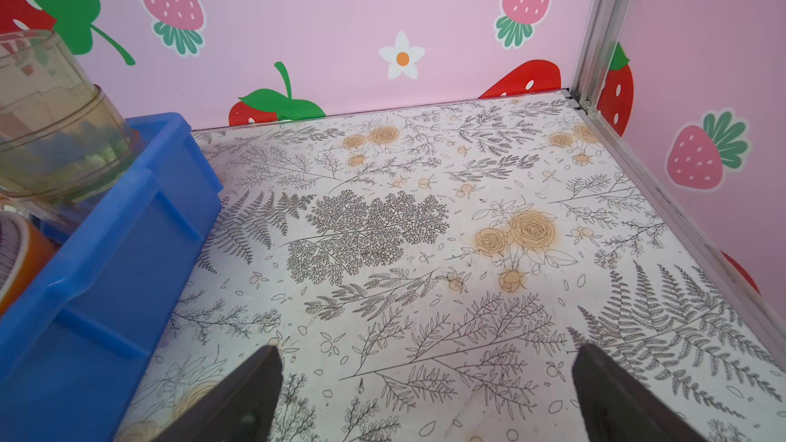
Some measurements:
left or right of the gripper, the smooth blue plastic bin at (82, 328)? The smooth blue plastic bin at (82, 328)? left.
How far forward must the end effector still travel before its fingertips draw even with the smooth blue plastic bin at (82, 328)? 6.7 cm from the fingertips.
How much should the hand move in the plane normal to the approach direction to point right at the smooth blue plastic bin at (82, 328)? You'd move 20.3 cm left and 6.1 cm down.
